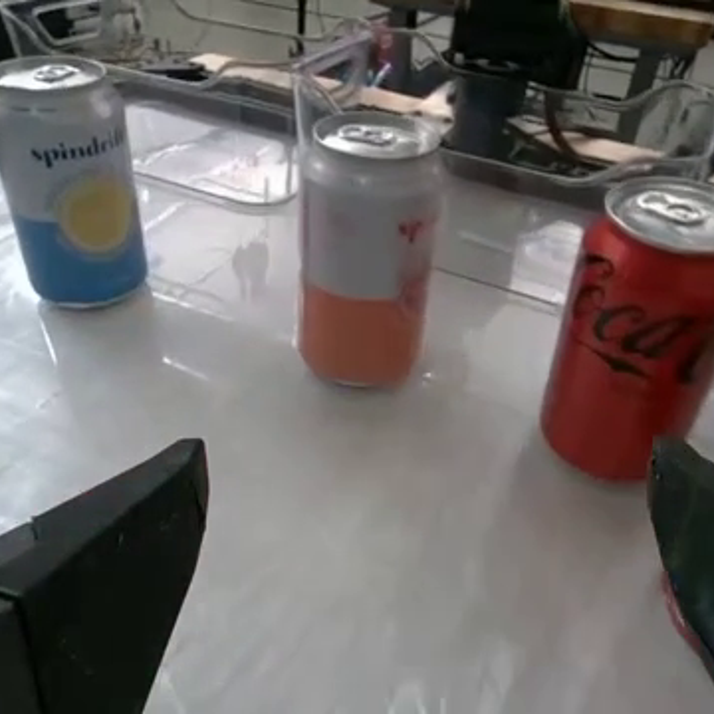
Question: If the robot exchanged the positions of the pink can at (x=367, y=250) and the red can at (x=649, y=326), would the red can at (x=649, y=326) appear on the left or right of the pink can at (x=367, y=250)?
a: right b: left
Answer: b

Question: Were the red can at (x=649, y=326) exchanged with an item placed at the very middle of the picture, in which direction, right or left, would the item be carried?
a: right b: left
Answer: a

